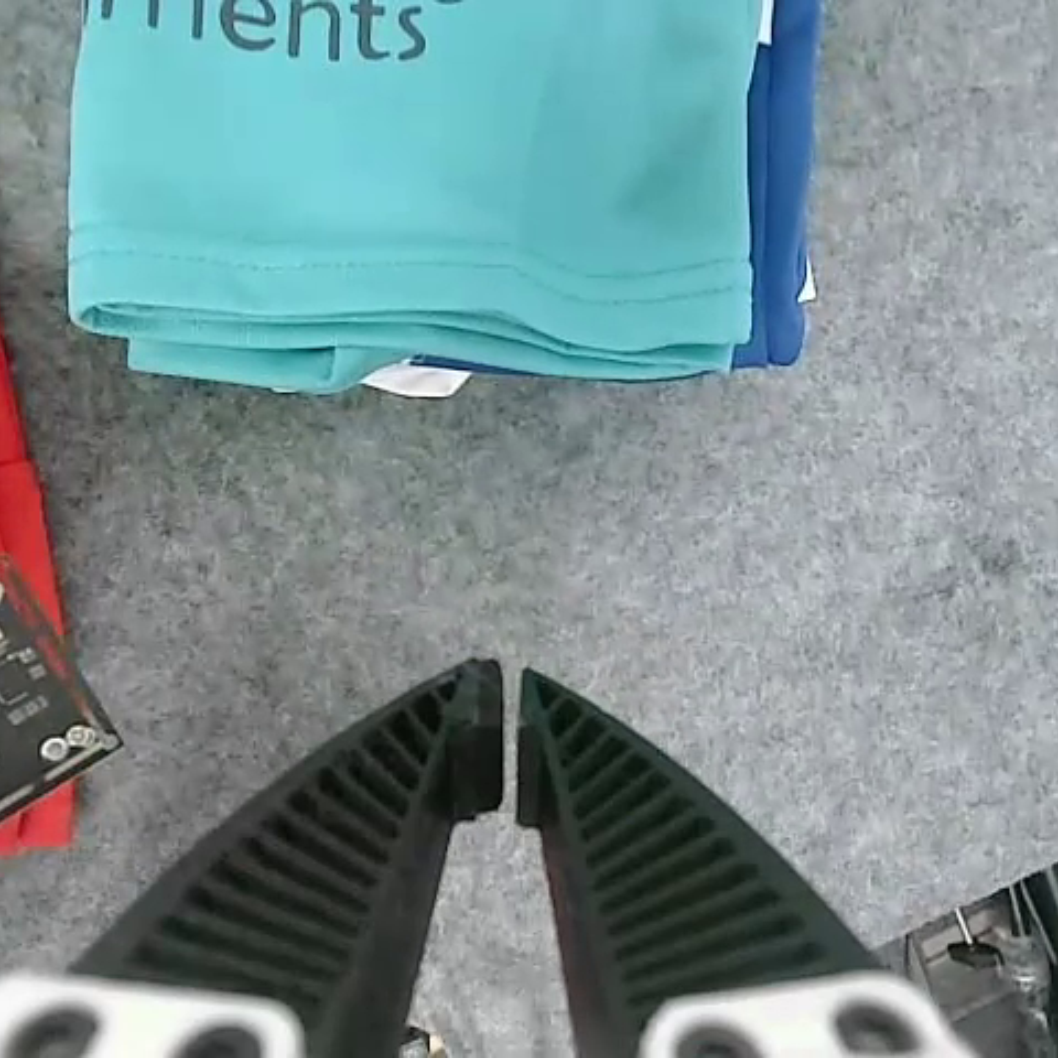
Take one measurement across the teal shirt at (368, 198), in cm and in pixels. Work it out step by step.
Actual size ≈ 15.6 cm
Edges: (69, 198), (807, 198)
Size in the image = 807 − 69 = 738 px
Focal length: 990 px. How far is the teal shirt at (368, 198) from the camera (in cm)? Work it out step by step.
Depth = focal length × actual size ÷ size in the image = 990 × 15.6 ÷ 738 = 20.9 cm
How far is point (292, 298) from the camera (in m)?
0.204
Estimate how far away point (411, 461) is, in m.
0.270
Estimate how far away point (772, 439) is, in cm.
28.8
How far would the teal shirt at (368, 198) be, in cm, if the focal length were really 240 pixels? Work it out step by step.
Depth = focal length × actual size ÷ size in the image = 240 × 15.6 ÷ 738 = 5.1 cm
